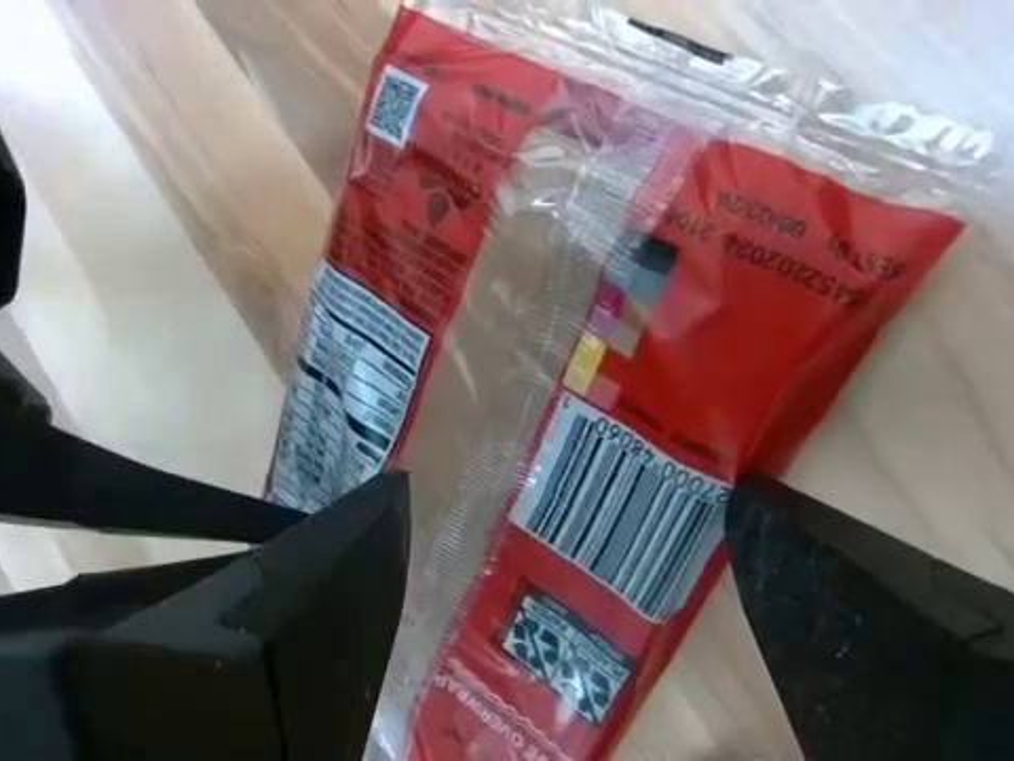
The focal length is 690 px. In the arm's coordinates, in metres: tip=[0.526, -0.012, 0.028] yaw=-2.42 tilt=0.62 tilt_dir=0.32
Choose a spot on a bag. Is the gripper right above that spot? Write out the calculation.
Bag: pixel (607, 381)
Where the gripper would land: (592, 487)
Error right in the image ≈ 0.002 m
Error up in the image ≈ 0.018 m
Image right, in the arm's axes = (cos(yaw), sin(yaw)) = (cos(-2.42), sin(-2.42)) = (-0.751, -0.661)
Image up, in the arm's axes = (-sin(yaw), cos(yaw)) = (0.661, -0.751)
Move = error right × image right + error up × image up = 0.002 × (-0.751, -0.661) + 0.018 × (0.661, -0.751) = (0.010, -0.015) m
Target = tip + move = (0.526, -0.012) + (0.010, -0.015) = (0.536, -0.027) m
Length of the move = √(0.010² + (-0.015)²) = 0.018 m
Lined up (within 0.02 m)? 0.018 < 0.02, so yes
